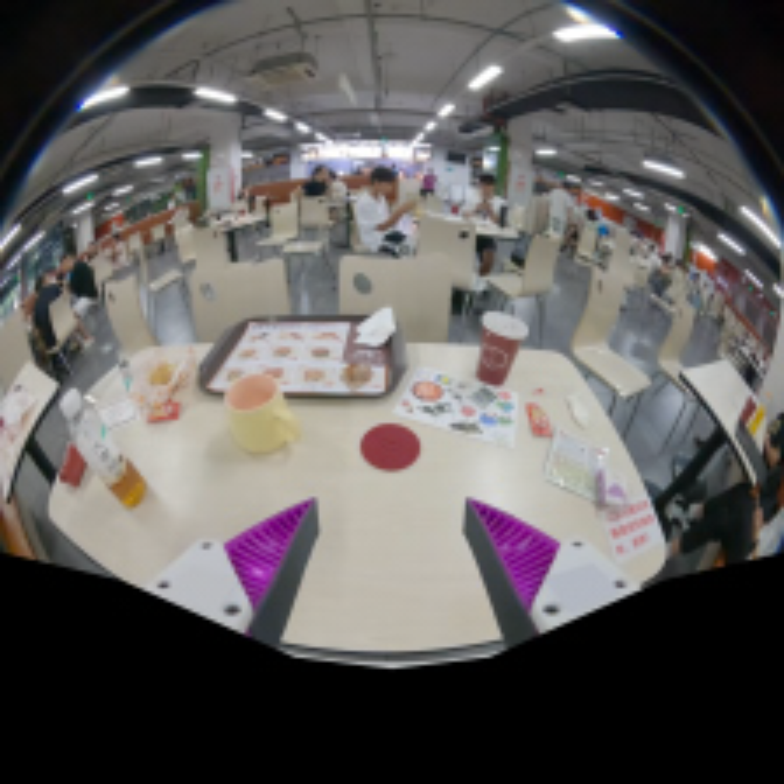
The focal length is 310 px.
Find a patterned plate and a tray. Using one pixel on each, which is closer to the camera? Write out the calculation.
Patterned plate: at (460, 407), depth ≈ 53.2 cm
Tray: at (302, 358), depth ≈ 61.4 cm
Comparison: 53.2 < 61.4
Answer: patterned plate
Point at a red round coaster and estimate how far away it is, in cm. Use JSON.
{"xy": [390, 446], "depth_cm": 46.1}
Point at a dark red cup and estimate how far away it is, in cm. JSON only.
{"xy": [502, 348], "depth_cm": 52.4}
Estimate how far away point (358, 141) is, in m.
5.47
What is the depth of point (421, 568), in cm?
31.5
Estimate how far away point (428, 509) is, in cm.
37.9
